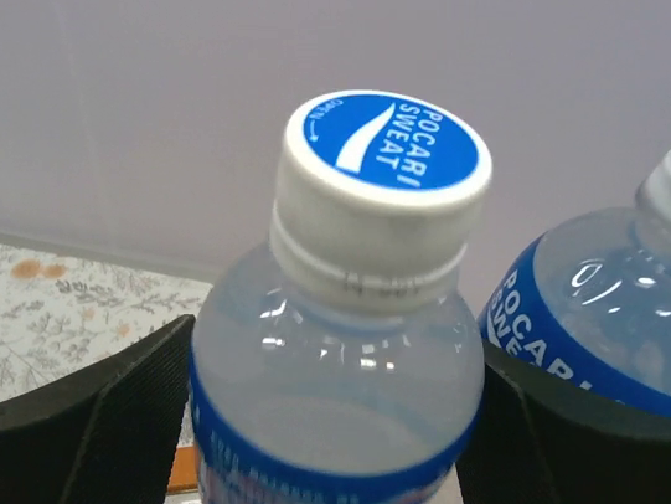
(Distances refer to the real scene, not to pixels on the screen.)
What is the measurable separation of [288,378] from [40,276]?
0.717 meters

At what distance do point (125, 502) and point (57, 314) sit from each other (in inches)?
24.86

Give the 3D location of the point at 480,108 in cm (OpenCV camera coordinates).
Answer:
(15.1, -14.9, 51.4)

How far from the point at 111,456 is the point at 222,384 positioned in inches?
0.95

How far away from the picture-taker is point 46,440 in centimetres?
6.7

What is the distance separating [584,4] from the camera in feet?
1.446

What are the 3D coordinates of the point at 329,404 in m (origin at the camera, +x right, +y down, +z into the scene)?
(-0.001, 0.029, 0.092)

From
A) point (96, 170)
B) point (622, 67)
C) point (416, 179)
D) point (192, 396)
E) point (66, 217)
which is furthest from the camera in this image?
point (66, 217)

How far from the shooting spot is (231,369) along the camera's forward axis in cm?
9.7

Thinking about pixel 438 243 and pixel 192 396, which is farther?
pixel 192 396

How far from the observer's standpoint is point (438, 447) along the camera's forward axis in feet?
0.312

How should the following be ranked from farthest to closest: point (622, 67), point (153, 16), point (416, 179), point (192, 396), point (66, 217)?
1. point (66, 217)
2. point (153, 16)
3. point (622, 67)
4. point (192, 396)
5. point (416, 179)

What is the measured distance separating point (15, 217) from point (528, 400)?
32.82 inches

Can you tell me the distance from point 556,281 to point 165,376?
0.096 metres

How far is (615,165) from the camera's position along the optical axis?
53.1 centimetres

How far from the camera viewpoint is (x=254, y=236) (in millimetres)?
675

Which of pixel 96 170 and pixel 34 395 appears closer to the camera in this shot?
pixel 34 395

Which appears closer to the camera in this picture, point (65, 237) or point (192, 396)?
point (192, 396)

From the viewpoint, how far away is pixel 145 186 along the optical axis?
25.62 inches

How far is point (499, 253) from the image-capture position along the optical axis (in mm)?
629

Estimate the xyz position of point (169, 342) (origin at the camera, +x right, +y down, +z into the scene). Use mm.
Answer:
(-43, 23, 123)

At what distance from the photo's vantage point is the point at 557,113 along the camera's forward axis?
505 mm

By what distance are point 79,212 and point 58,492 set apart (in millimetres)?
719
